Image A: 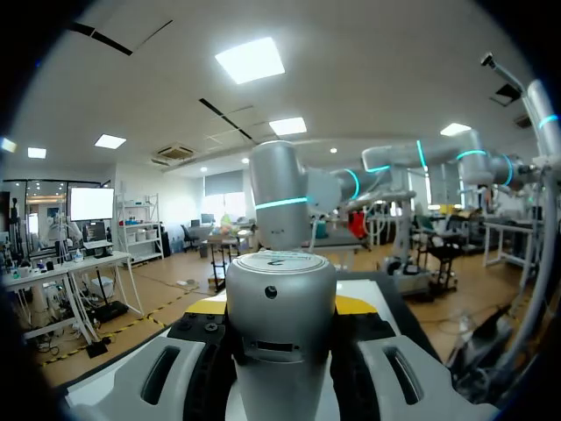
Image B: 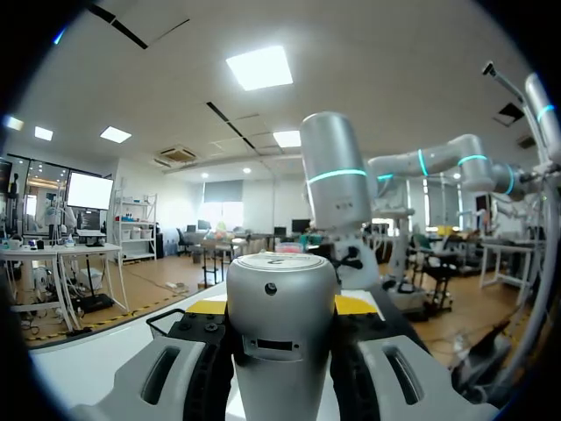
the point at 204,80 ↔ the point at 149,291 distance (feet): 9.5
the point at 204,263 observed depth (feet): 7.2
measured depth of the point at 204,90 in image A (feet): 5.8
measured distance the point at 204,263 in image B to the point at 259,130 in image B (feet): 7.6
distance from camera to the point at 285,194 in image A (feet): 1.0
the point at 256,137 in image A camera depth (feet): 11.8
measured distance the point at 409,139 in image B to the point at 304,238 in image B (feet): 9.2
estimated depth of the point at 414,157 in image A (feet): 1.7
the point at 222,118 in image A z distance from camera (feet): 8.5
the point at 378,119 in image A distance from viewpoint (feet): 9.0
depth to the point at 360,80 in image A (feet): 5.6
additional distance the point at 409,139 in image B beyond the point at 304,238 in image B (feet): 2.3
